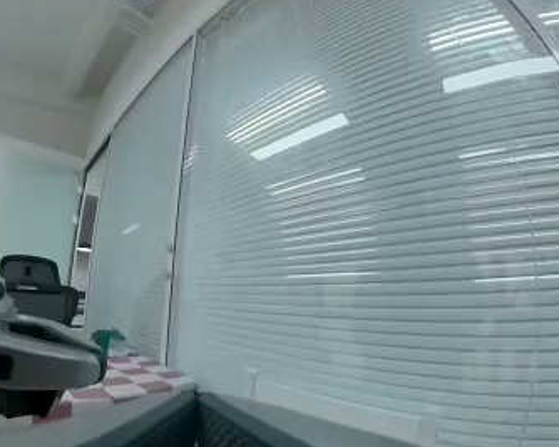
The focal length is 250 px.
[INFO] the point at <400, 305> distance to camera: 43 cm.
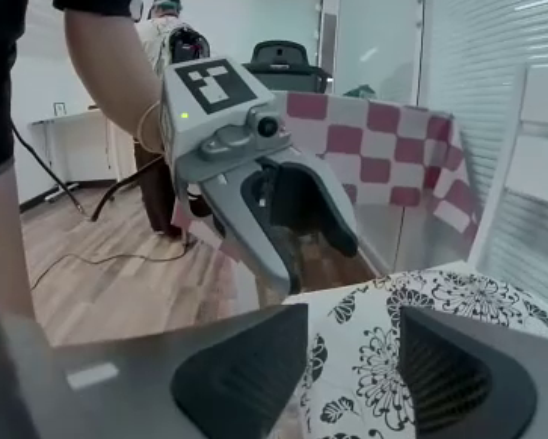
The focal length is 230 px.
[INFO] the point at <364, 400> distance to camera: 21 cm.
